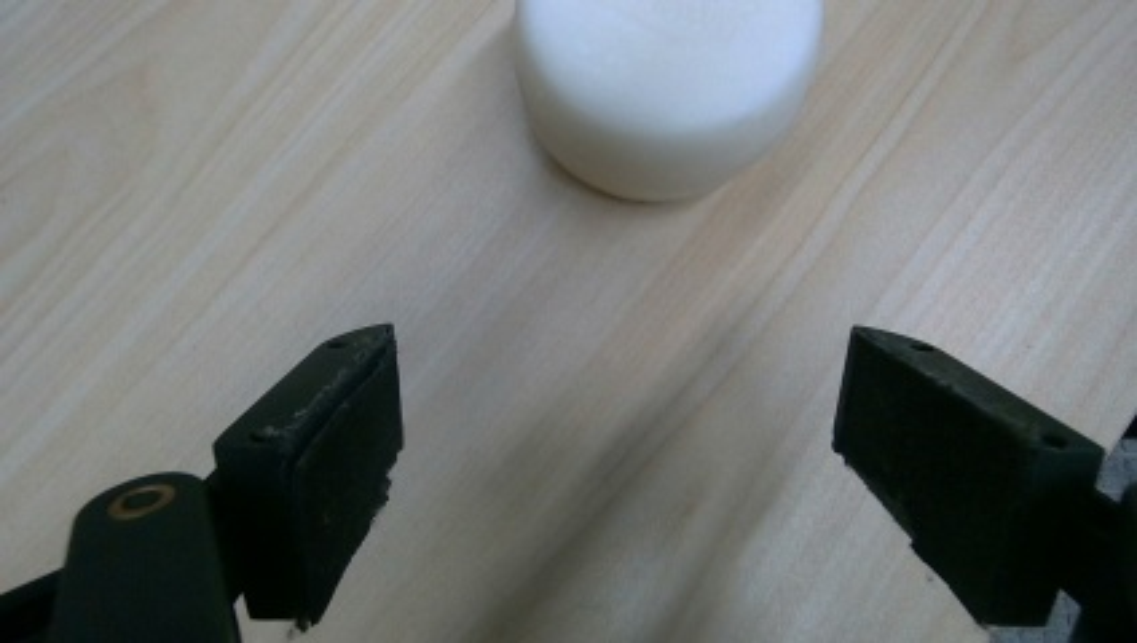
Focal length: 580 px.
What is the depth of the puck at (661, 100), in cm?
11.8
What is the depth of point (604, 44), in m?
0.113
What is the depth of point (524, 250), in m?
0.144
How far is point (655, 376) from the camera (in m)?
0.137
